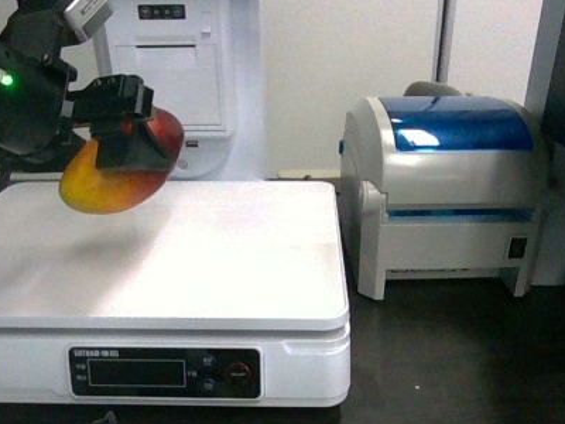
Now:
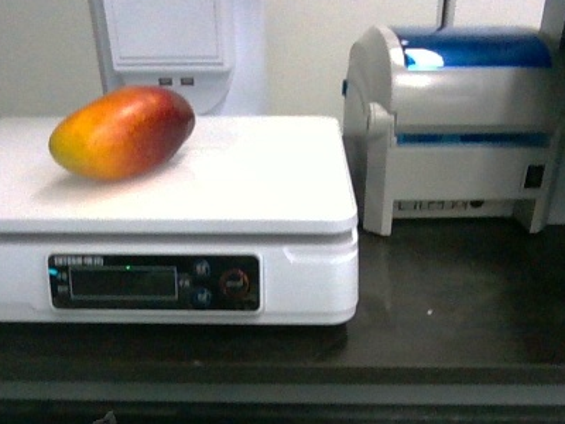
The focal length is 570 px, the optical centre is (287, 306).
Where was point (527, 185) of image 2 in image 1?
[511, 256]
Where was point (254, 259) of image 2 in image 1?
[255, 352]
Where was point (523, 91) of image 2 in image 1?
[506, 172]
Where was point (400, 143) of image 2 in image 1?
[391, 218]
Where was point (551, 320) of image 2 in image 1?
[528, 394]
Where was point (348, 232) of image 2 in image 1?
[340, 327]
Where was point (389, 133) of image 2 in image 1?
[381, 210]
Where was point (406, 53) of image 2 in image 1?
[396, 132]
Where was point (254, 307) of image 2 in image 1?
[256, 395]
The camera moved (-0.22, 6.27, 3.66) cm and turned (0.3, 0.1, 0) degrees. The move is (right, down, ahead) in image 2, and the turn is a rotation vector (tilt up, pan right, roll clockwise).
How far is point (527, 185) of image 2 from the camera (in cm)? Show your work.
Same point in image 1: (511, 256)
Lens distortion: small
With the camera's turn undone = (511, 256) rotated by (-0.3, -0.1, 0) degrees = (510, 259)
Disparity in y = 259 - 185 = 74 px
Pixels from centre = 259 - 306 = -47 px
Depth = (focal length × move down - pixels from centre × move ahead) / disparity = (570 × 6.27 - (-47) × 3.66) / 74 = (3573.9 - (-172.02)) / 74 = 3745.92 / 74 = 50.6 cm
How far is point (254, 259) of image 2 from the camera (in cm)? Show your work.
Same point in image 1: (255, 352)
Lens distortion: small
With the camera's turn undone = (255, 352) rotated by (-0.3, -0.1, 0) degrees = (254, 355)
Disparity in y = 355 - 259 = 96 px
Pixels from centre = 355 - 306 = 49 px
Depth = (focal length × move down - pixels from centre × move ahead) / disparity = (570 × 6.27 - 49 × 3.66) / 96 = (3573.9 - 179.34) / 96 = 3394.56 / 96 = 35.4 cm
